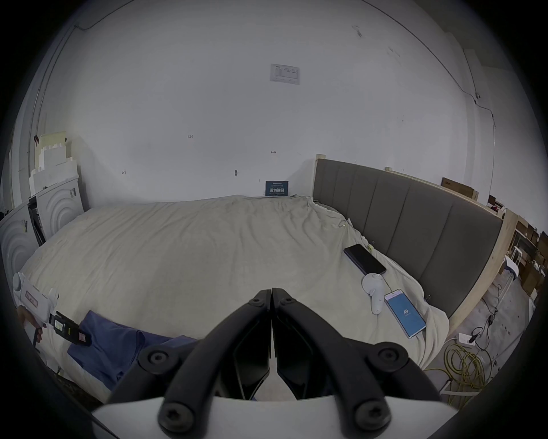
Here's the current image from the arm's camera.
3D distance between the point at (276, 107) and the point at (206, 180) - 74.5 cm
the point at (206, 180) range from camera - 111.2 cm
the point at (302, 219) distance from viewpoint - 78.6 cm
Distance (the point at (320, 197), the point at (149, 281)) - 101.8 cm
